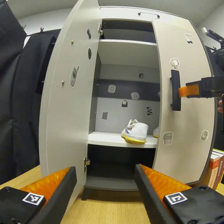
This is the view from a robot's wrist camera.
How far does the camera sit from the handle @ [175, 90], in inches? around 14 inches
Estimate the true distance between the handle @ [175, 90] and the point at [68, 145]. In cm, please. around 35 centimetres
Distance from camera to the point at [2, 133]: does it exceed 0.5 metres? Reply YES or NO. YES
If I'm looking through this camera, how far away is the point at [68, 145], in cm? around 25 centimetres
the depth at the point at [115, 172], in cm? around 51 centimetres
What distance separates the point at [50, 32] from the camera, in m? around 0.88 metres
